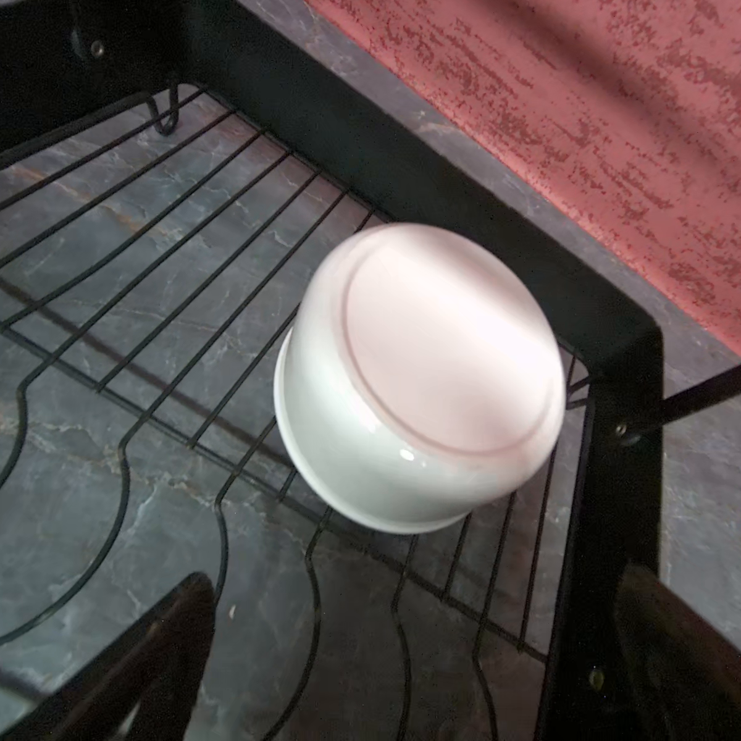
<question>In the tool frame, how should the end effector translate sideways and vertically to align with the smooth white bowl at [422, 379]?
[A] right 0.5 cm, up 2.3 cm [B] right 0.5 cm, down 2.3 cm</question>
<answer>A</answer>
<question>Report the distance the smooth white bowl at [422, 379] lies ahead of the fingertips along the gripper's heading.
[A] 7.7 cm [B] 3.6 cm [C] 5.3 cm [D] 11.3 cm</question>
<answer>C</answer>
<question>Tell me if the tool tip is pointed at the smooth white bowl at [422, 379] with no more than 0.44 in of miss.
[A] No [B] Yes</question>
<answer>A</answer>
